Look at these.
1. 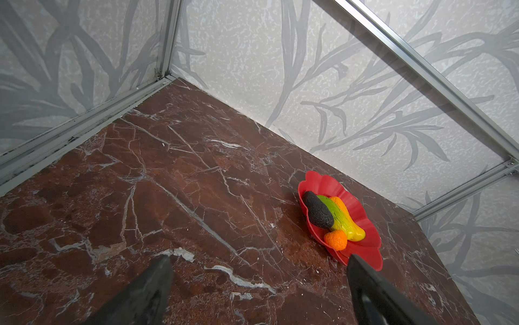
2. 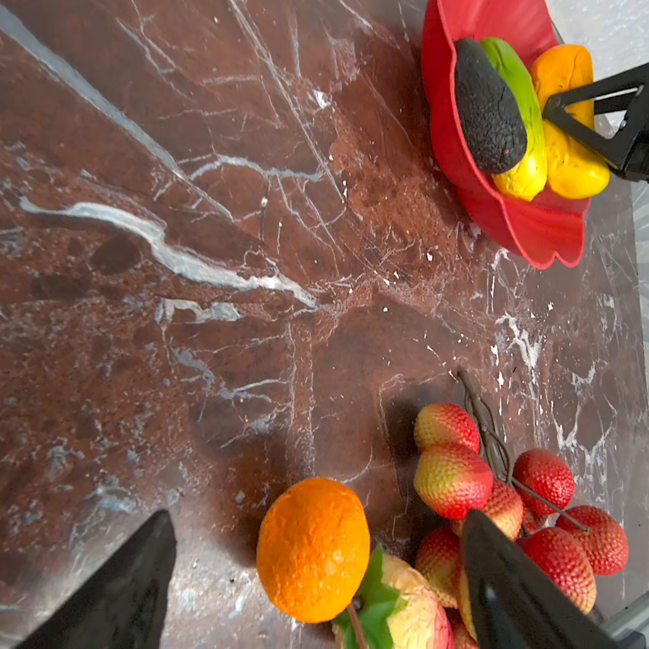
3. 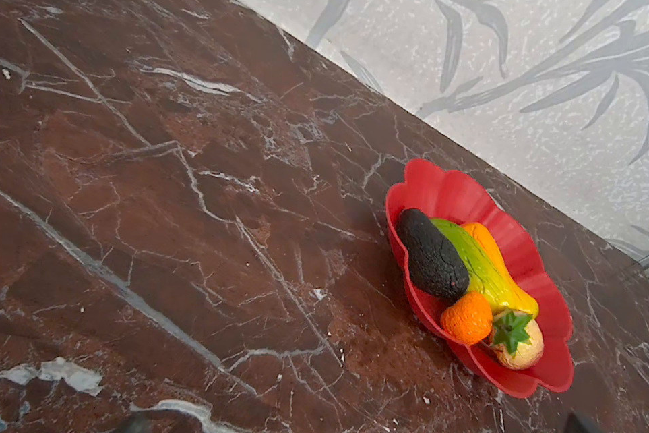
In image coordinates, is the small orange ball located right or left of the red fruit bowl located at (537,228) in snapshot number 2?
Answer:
Left
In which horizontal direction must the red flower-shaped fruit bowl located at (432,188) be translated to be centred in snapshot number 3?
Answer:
Left
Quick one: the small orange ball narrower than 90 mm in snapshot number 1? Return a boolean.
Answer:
True
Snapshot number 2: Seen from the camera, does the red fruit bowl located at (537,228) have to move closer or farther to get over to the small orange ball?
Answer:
Closer
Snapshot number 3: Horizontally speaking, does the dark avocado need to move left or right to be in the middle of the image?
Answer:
Left
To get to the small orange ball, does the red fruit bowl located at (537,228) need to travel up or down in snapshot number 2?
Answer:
Down
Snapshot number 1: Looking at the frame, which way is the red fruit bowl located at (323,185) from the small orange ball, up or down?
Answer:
Up
